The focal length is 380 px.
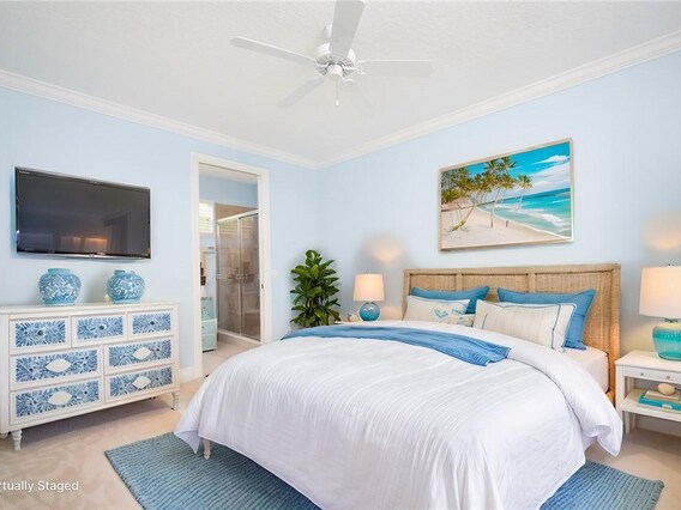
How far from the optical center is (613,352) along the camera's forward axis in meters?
2.60

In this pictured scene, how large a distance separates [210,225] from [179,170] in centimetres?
233

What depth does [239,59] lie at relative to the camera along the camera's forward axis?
8.88 feet

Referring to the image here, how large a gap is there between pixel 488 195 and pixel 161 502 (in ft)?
10.5

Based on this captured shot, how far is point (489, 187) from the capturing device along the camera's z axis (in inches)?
135

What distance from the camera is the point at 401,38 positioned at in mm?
2448

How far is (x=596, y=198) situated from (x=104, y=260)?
13.2ft

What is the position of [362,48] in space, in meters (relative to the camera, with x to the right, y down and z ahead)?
(0.15, -1.38, 2.56)

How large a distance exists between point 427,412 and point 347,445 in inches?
13.6

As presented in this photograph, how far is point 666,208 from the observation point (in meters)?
2.48

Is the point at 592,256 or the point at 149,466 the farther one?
the point at 592,256

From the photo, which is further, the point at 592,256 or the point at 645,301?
the point at 592,256

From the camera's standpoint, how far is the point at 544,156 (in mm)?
3069

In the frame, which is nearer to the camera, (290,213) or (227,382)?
(227,382)

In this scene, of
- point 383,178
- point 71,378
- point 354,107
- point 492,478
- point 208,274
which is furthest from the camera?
point 208,274

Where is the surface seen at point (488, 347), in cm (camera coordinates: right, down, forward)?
(82, 51, 210)

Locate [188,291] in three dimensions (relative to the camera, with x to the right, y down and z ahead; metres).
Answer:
(-1.52, 0.37, 3.91)

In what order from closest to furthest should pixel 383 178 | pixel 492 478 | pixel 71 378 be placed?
pixel 492 478 → pixel 71 378 → pixel 383 178

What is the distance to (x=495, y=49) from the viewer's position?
2.57 m

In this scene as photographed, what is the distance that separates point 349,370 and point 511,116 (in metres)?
2.72

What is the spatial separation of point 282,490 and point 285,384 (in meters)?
0.58

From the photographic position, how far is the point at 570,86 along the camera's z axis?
293 cm

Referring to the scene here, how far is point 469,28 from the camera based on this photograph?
235 cm
